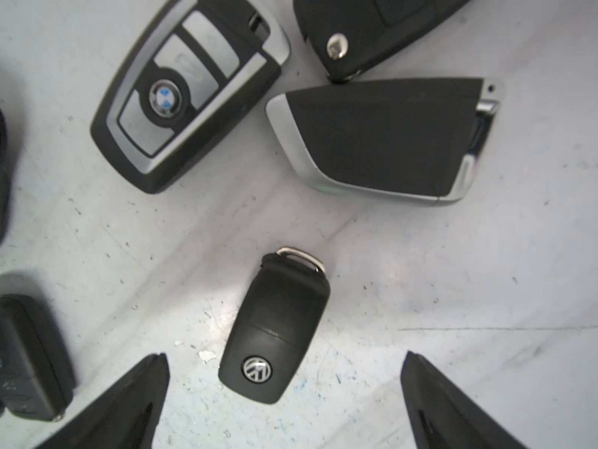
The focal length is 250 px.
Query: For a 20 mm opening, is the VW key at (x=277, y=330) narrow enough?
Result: No
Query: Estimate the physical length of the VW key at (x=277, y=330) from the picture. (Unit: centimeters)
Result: 6.6 cm
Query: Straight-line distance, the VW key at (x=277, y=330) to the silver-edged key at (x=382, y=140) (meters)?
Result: 0.079 m
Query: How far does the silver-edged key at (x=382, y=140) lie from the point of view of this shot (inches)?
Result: 3.4 in
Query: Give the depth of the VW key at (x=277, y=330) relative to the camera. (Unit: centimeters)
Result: 10.4 cm
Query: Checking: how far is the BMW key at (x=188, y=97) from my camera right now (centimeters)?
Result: 8.6 cm
